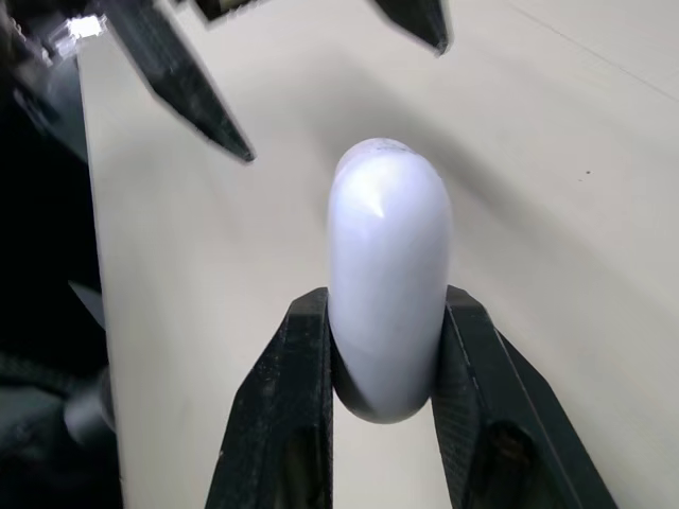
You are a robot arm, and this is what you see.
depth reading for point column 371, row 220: 0.064 m
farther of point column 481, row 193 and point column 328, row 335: Point column 481, row 193
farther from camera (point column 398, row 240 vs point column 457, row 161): Point column 457, row 161
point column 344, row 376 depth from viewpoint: 0.074 m
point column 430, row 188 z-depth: 0.066 m
